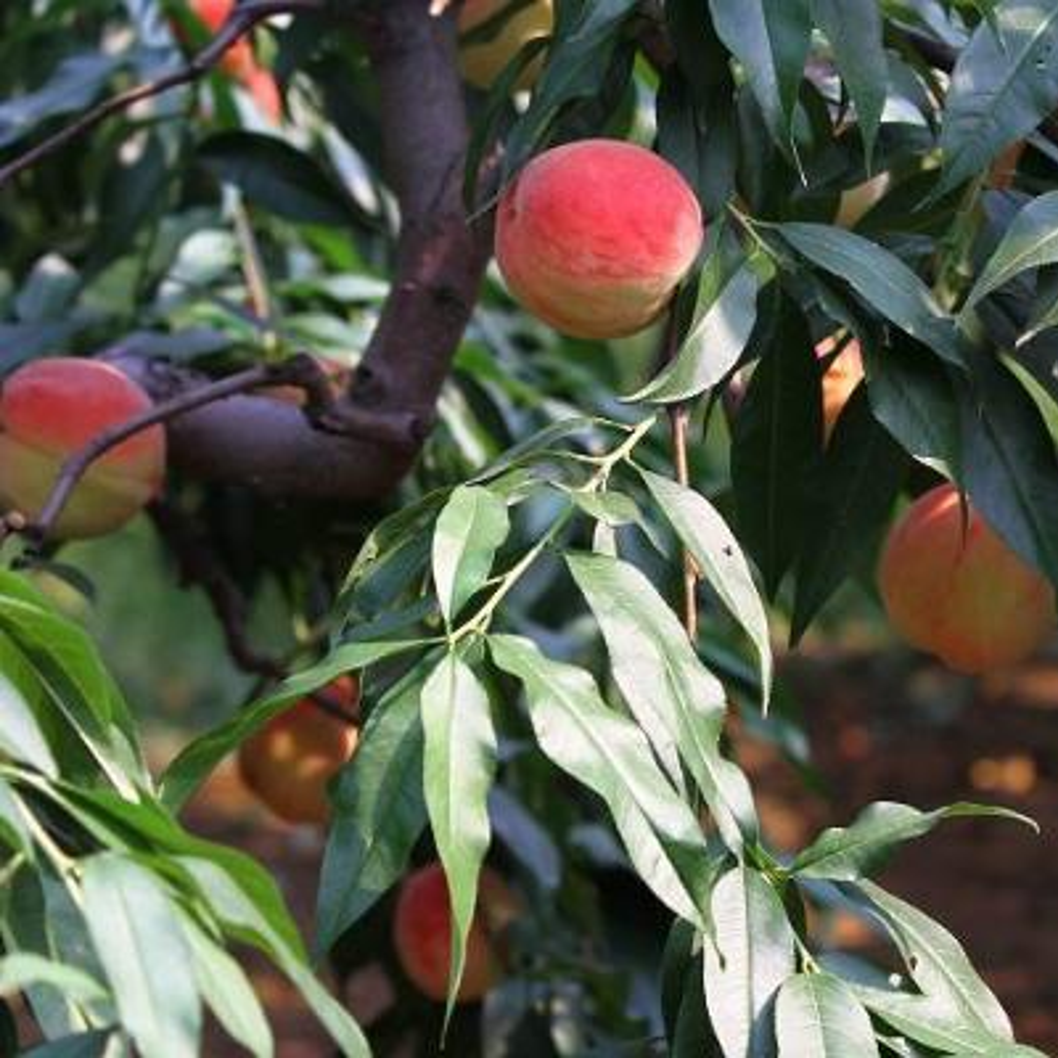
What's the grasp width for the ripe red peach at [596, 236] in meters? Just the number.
0.07
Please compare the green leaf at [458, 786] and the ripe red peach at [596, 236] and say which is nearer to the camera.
green leaf
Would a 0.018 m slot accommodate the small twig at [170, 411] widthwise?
yes
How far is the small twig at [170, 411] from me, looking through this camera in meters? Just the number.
1.58
